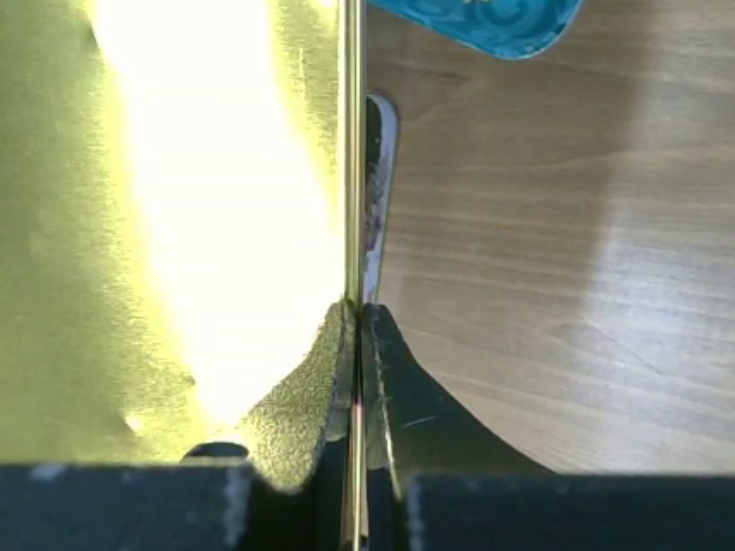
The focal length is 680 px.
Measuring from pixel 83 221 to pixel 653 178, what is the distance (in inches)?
8.21

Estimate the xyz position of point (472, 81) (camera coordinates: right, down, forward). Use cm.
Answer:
(4.5, -8.3, 29.3)

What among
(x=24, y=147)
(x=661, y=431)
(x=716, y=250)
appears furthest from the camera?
(x=661, y=431)

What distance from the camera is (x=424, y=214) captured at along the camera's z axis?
317 millimetres

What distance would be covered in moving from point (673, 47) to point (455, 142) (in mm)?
93

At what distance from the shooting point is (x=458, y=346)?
1.057 feet

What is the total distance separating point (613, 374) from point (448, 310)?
0.259 ft

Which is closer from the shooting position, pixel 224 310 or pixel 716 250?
pixel 224 310

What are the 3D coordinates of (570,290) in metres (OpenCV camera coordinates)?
(0.087, 0.006, 0.290)

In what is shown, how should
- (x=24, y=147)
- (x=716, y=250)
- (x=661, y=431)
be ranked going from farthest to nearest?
1. (x=661, y=431)
2. (x=716, y=250)
3. (x=24, y=147)

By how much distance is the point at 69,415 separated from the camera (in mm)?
185

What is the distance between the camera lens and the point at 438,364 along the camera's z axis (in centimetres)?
32.9

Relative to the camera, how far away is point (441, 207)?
31.2cm

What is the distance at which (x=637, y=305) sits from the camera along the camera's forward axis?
0.277 metres

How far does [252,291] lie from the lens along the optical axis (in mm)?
159

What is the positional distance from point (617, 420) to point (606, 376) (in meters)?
0.021

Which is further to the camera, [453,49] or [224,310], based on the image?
[453,49]

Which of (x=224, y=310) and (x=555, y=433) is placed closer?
(x=224, y=310)

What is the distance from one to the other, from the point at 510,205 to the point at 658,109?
69 mm

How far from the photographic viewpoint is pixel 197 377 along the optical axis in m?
0.172

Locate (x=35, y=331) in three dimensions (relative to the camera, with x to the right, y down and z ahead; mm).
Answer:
(-88, 15, 176)

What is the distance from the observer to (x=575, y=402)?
0.299 m

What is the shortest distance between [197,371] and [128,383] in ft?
0.070
